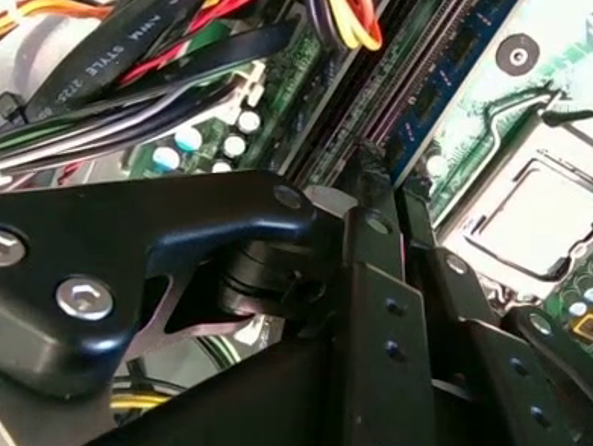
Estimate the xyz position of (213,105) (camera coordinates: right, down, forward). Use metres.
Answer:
(-0.019, -0.027, 0.139)

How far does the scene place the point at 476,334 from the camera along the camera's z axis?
96 mm

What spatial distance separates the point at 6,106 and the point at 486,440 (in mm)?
108

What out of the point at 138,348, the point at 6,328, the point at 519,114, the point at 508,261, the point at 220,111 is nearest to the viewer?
the point at 6,328

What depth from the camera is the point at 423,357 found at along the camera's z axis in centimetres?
8.4

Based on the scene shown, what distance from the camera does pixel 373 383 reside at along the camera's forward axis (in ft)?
0.24

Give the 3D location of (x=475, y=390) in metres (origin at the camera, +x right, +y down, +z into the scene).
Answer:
(0.027, 0.025, 0.089)

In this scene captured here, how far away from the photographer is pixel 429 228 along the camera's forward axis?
13.7 centimetres

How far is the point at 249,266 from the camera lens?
0.357 feet

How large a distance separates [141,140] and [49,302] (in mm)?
62

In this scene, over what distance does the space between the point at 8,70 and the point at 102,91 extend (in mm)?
91

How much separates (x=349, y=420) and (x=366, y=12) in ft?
0.22

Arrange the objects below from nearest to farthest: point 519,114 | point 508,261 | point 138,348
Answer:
point 138,348 → point 519,114 → point 508,261

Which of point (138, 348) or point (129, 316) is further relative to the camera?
point (138, 348)

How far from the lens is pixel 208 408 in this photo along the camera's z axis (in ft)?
0.23

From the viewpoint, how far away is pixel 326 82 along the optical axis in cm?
15.7

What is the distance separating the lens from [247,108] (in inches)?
6.52

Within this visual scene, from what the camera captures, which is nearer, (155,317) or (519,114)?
(155,317)

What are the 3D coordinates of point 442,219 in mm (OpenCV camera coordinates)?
(46, -1, 189)

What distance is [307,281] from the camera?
0.364 ft

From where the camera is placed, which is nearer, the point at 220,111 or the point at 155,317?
the point at 155,317

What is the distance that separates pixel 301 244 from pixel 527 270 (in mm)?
112
